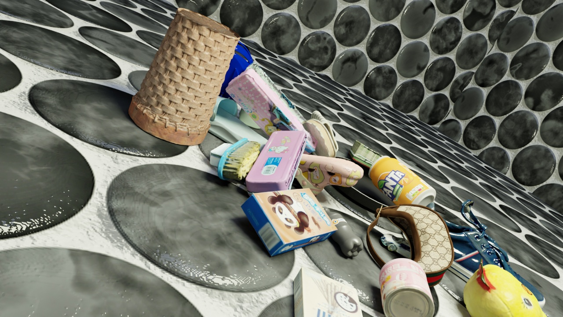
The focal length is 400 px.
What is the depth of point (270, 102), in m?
0.853
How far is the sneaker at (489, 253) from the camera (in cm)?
81.1
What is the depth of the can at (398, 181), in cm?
90.1
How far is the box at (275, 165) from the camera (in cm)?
74.8
